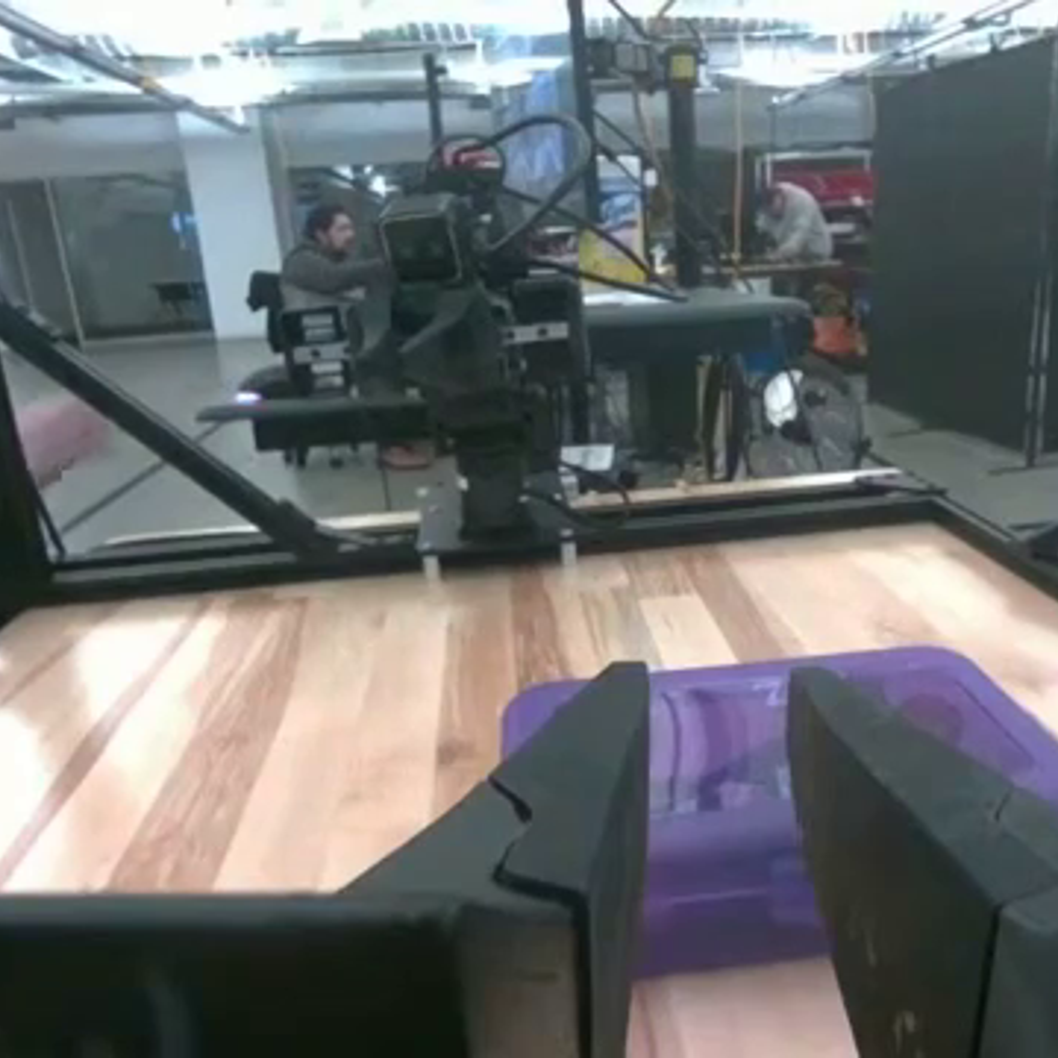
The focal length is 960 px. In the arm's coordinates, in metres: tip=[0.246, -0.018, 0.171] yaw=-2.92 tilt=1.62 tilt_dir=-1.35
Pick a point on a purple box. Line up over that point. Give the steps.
Purple box: pixel (727, 877)
Where the gripper would land: below the picture
Error right in the picture ≈ 0.020 m
Error up in the picture ≈ 0.181 m
Picture right, in the arm's axes = (cos(yaw), sin(yaw)) = (cos(-2.92), sin(-2.92)) = (-0.976, -0.220)
Picture up, in the arm's axes = (-sin(yaw), cos(yaw)) = (0.220, -0.976)
Move = error right × picture right + error up × picture up = 0.020 × (-0.976, -0.220) + 0.181 × (0.220, -0.976) = (0.020, -0.181) m
New position = tip + move = (0.246, -0.018) + (0.020, -0.181) = (0.266, -0.199) m
Length of the move = √(0.020² + (-0.181)²) = 0.182 m
Lined up already (within 0.02 m)? 0.182 ≥ 0.02, so no
